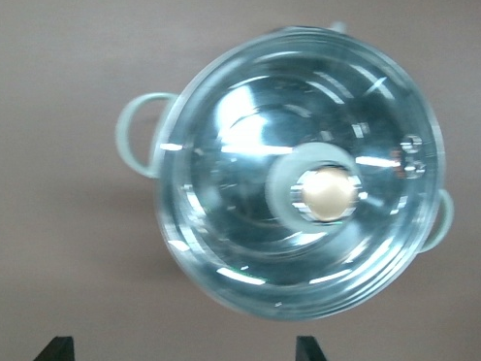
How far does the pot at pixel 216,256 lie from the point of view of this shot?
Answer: Estimated at 0.354 meters.
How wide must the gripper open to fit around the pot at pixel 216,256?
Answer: I'd put it at 0.246 meters.
